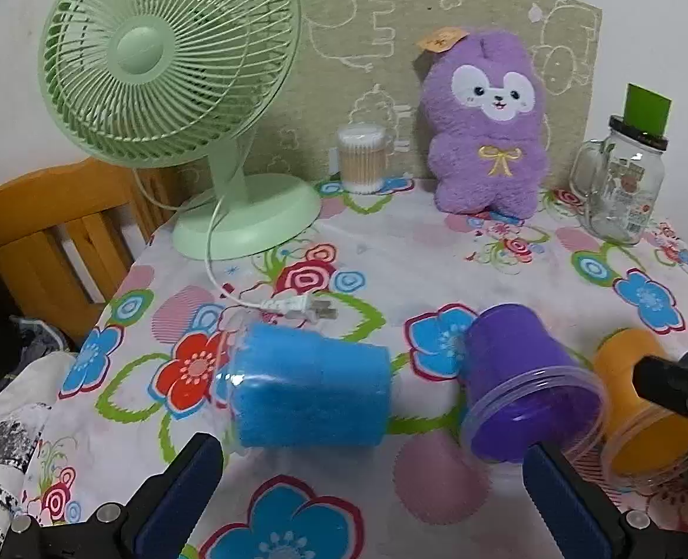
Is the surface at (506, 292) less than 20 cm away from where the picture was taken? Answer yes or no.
No.
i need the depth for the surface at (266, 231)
Around 35.1 cm.
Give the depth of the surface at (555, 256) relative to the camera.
Around 31.2 cm.
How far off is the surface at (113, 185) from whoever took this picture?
Around 42.9 cm.
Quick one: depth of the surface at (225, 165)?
Around 34.8 cm.
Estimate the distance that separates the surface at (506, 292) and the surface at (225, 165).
Around 29.4 cm.
